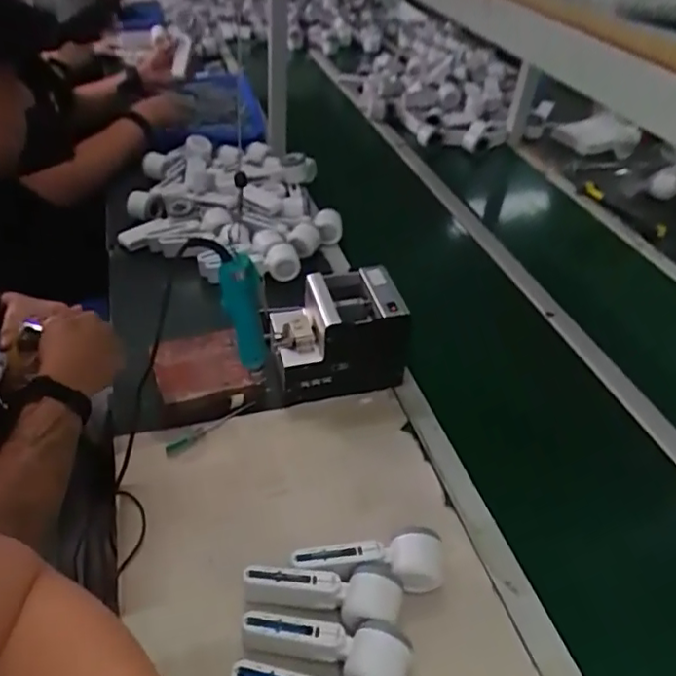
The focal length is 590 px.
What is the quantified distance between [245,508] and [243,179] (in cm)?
39.1

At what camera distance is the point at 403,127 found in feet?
4.737

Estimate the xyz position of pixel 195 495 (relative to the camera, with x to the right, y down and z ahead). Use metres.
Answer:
(-0.176, 0.194, 0.723)

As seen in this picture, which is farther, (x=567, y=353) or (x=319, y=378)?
(x=567, y=353)

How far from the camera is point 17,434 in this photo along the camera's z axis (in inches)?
21.34

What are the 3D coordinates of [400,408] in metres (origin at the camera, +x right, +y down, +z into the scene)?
(0.090, 0.101, 0.842)

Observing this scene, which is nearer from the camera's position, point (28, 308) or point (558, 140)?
point (28, 308)

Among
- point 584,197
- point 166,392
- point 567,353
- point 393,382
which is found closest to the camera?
point 166,392

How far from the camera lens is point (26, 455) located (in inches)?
21.21

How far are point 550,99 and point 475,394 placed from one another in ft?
2.801

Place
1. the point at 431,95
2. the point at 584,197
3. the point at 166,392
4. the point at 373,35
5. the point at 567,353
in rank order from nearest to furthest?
the point at 166,392 < the point at 567,353 < the point at 584,197 < the point at 431,95 < the point at 373,35

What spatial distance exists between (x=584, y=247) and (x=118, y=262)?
1.472 metres

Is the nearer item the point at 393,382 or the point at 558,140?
the point at 393,382

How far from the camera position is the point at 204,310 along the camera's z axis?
107.0 centimetres

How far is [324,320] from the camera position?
81.1 cm

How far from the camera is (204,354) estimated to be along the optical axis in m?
0.827

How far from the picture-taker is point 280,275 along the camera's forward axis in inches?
40.00

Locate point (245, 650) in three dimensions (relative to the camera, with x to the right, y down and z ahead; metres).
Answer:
(-0.091, 0.309, 0.580)

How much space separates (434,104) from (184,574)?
1.221m

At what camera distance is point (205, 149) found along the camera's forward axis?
44.95 inches

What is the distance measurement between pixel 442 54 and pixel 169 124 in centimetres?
76.0

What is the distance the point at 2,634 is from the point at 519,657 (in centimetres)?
50.5

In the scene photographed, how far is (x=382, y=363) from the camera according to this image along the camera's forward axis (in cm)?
82.2
